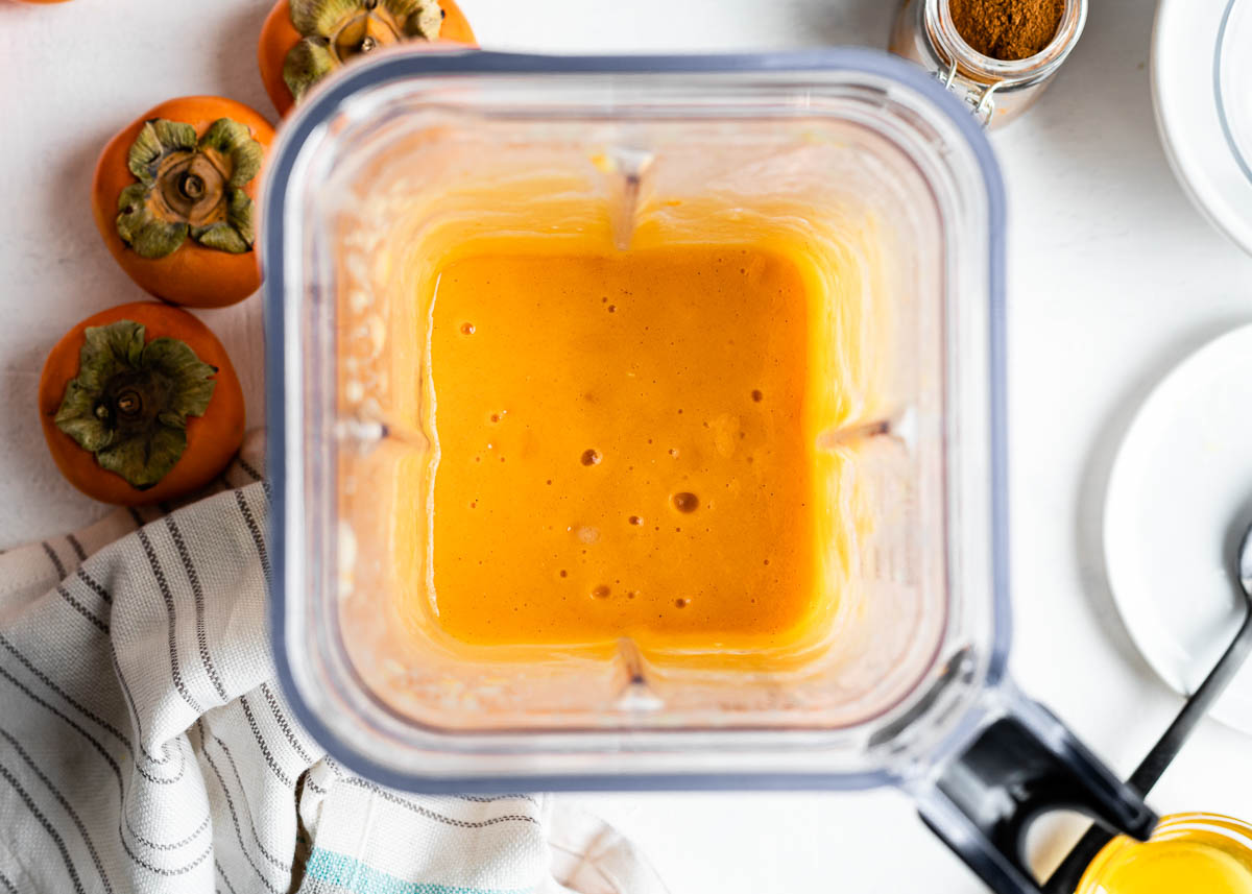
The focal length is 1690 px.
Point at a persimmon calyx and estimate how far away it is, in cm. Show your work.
Position in the image: (134, 401)
Edges: (126, 481), (142, 324)
Size in pixels = √((142 − 126)² + (481 − 324)²) = 158 px
Physical size ≈ 4.9 cm
Depth = focal length × physical size ÷ size in pixels = 1690 × 4.9 ÷ 158 = 52.4 cm
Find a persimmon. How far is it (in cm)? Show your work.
Position in the image: (184, 199)
Edges: (179, 301), (189, 97)
Size in pixels = √((189 − 179)² + (301 − 97)²) = 204 px
Physical size ≈ 6.4 cm
Depth = focal length × physical size ÷ size in pixels = 1690 × 6.4 ÷ 204 = 53.0 cm
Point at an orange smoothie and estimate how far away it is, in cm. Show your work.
Position in the image: (624, 445)
Edges: (507, 642), (740, 247)
Size in pixels = √((740 − 507)² + (642 − 247)²) = 459 px
Physical size ≈ 13.0 cm
Depth = focal length × physical size ÷ size in pixels = 1690 × 13.0 ÷ 459 = 47.9 cm
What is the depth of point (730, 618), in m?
0.479
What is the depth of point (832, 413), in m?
0.479
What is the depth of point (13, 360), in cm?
55.8
